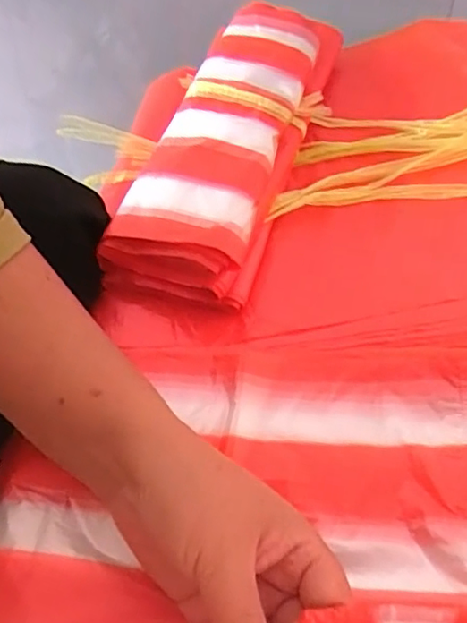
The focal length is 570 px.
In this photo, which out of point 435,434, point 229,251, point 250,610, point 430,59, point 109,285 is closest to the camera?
point 250,610

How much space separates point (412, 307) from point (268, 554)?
0.742 ft

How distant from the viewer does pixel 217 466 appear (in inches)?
11.16

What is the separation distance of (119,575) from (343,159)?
1.277ft

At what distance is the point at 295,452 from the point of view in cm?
34.5

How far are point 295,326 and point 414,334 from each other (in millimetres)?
84

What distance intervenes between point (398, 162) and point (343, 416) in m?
0.266

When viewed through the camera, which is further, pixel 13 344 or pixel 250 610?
pixel 13 344

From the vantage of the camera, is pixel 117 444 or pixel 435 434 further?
pixel 435 434

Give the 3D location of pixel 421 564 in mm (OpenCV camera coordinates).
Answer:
(98, 132, 300)

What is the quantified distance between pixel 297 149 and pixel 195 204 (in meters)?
0.147

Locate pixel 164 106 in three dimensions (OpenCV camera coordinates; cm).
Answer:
(-7.5, -22.2, 62.2)

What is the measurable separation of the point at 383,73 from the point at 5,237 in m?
0.468

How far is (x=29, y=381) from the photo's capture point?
30.1 cm

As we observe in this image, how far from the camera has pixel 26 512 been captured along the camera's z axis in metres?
0.327

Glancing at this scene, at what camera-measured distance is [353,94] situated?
652 millimetres

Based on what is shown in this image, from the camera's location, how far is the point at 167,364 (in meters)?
0.381

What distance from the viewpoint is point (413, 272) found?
0.441 metres

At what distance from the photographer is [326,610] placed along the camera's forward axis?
0.255 meters

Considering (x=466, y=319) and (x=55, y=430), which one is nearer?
(x=55, y=430)

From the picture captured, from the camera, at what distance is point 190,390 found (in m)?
0.368

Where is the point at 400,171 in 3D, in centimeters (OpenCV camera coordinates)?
(14.6, -12.3, 51.1)

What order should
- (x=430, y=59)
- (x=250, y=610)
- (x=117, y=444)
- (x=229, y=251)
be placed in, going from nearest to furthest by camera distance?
(x=250, y=610), (x=117, y=444), (x=229, y=251), (x=430, y=59)
